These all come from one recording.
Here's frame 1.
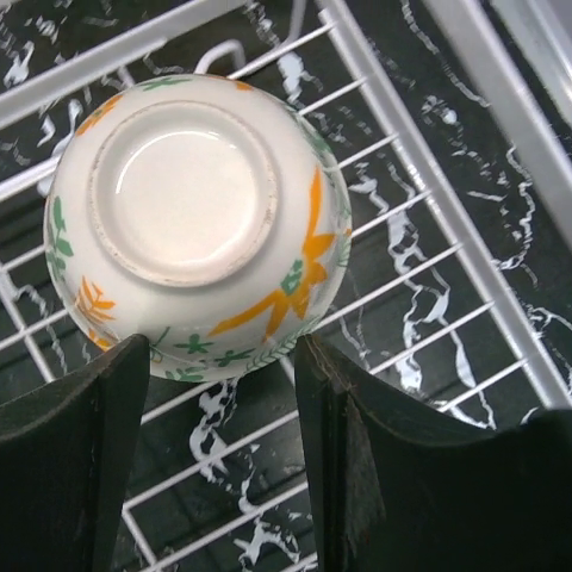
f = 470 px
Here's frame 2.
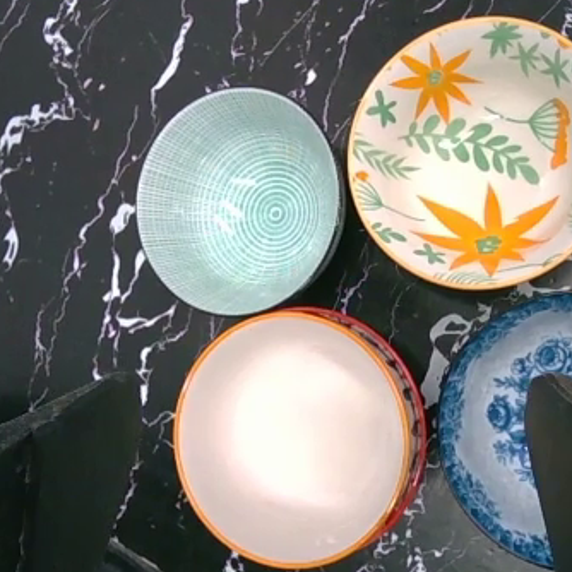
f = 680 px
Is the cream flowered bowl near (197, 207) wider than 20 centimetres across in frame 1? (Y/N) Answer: N
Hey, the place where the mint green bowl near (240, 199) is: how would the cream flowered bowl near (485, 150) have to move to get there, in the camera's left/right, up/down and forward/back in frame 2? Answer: left 12.7 centimetres, down 2.1 centimetres, forward 2.3 centimetres
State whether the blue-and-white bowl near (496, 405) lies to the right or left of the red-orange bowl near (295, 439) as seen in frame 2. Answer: right
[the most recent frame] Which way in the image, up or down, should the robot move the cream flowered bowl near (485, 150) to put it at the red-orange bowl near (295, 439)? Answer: down
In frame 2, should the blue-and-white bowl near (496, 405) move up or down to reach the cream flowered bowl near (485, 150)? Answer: up
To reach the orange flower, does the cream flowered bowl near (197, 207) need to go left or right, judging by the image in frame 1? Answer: right
